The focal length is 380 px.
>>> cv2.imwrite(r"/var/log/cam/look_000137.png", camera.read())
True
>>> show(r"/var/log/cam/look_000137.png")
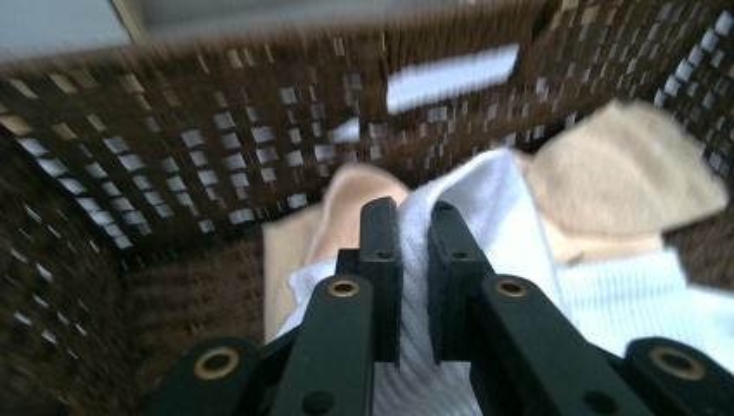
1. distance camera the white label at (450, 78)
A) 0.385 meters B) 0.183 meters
B
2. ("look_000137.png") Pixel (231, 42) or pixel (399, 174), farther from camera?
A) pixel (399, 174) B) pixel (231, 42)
A
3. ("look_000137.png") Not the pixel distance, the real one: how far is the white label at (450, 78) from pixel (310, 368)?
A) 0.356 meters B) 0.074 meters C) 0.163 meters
C
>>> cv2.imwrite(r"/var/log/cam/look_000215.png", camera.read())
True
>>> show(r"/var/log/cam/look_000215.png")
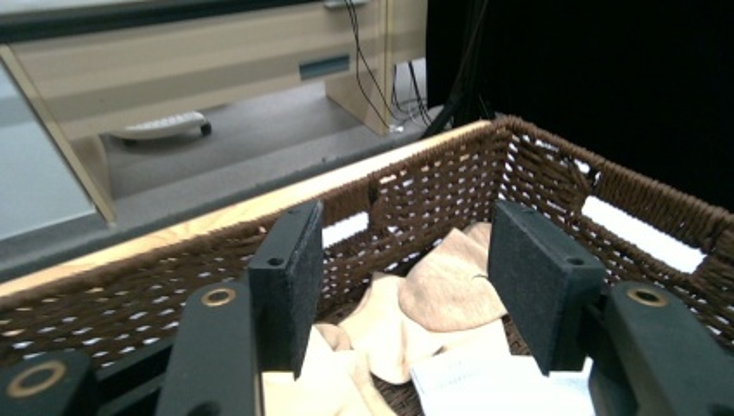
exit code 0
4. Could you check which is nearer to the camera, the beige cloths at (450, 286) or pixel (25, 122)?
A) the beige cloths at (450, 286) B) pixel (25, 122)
A
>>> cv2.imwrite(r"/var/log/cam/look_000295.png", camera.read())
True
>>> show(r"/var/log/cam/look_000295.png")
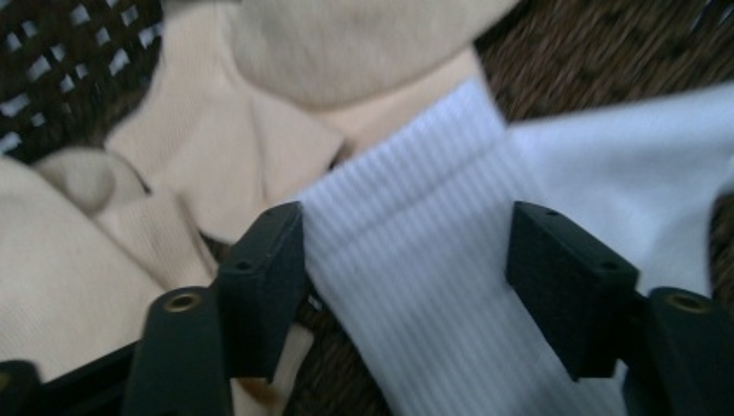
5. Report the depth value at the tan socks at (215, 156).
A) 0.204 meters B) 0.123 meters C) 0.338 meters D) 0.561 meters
B
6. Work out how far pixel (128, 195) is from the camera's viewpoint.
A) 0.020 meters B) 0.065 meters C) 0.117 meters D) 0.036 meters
C
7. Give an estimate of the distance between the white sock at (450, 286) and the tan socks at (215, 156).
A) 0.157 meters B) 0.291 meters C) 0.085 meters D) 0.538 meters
C
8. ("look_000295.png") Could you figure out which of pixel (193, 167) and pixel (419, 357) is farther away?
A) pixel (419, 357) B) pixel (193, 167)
B
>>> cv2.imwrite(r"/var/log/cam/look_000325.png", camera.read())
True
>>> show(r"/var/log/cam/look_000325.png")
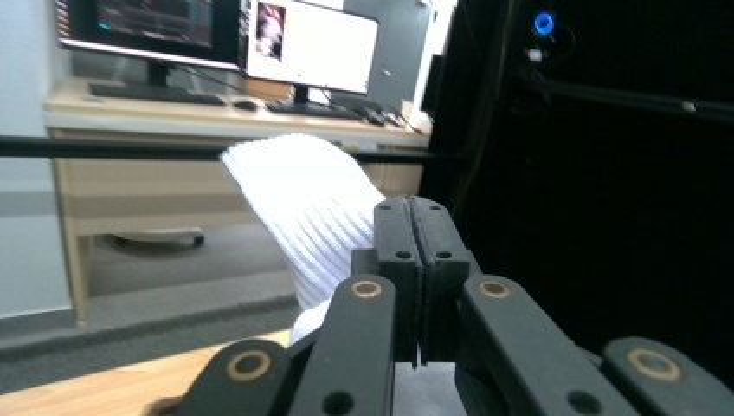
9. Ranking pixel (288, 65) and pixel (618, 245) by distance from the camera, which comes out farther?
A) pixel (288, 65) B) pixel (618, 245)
A
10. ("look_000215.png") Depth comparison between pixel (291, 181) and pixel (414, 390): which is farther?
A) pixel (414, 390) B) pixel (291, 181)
B
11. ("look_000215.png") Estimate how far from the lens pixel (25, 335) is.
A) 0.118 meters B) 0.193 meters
B
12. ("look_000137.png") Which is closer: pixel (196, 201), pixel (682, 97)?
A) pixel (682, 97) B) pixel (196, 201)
B
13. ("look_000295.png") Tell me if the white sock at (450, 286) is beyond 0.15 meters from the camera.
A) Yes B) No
B
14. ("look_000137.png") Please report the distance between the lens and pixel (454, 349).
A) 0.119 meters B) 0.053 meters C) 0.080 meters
C
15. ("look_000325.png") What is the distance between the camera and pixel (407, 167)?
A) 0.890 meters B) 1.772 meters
B
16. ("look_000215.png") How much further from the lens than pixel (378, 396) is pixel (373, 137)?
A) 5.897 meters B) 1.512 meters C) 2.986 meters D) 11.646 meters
B
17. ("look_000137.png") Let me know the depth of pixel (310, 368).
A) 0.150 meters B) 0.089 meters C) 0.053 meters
C
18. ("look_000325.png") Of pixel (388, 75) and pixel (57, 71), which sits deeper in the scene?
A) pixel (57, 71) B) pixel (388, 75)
B
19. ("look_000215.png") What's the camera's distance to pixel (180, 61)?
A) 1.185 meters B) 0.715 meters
A
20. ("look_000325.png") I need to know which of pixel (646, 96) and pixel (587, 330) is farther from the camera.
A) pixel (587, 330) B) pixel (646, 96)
A
